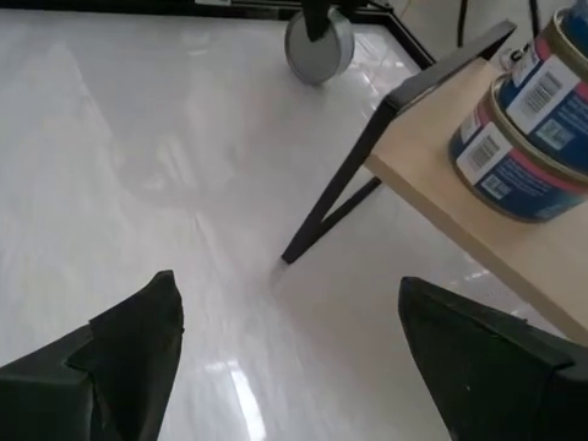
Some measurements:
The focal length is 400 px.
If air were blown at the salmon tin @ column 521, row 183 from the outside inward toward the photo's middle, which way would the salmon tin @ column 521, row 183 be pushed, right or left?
left
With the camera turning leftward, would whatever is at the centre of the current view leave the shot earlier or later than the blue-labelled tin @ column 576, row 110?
later
